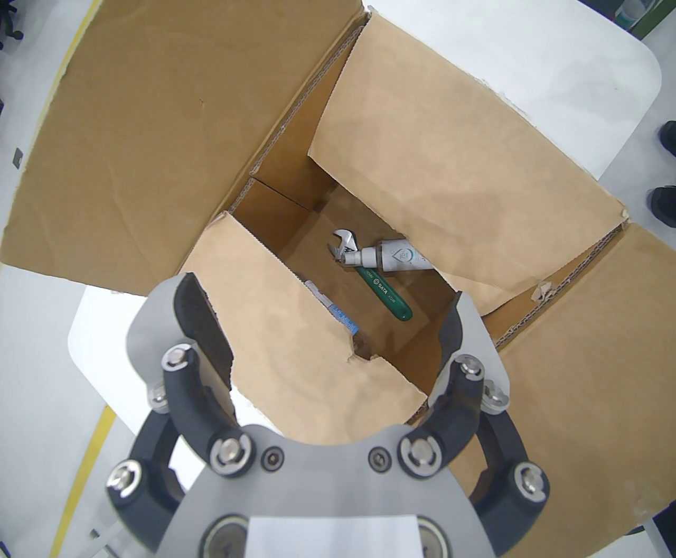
how far is the point at 484,67 from the point at 195,243 in real life
Give it in meters. Roughly is fine. Leave out the unit.
0.40

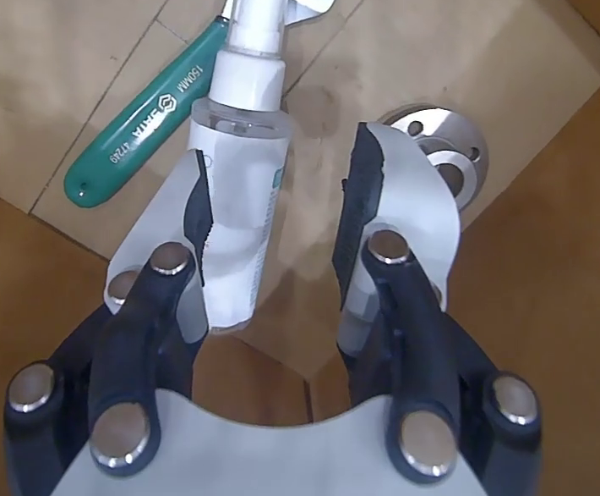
how far is the metal flange at 442,144 from the adjustable wrench at 138,135 in real life
Give it in meters. Roughly is fine. Leave out the unit.
0.13

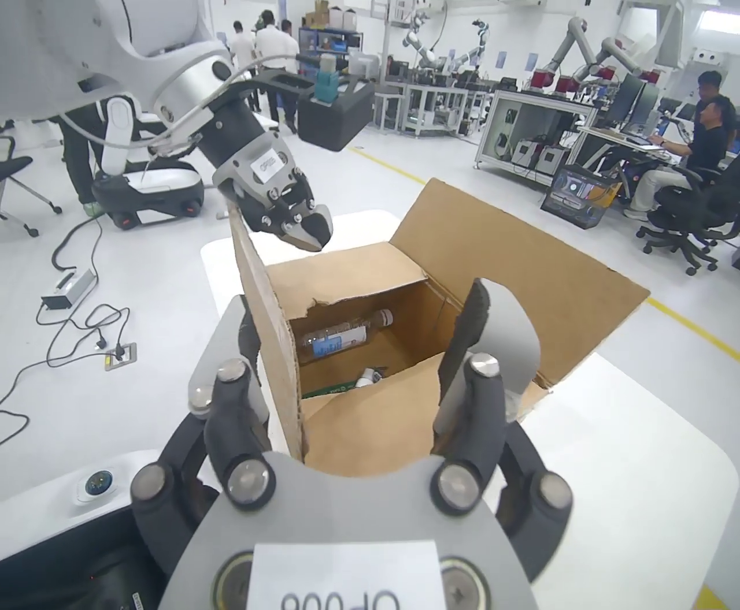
how far is the point at 497,74 from the point at 578,380 in real life
Give it in meters. Roughly is fine. Leave out the unit.
5.94

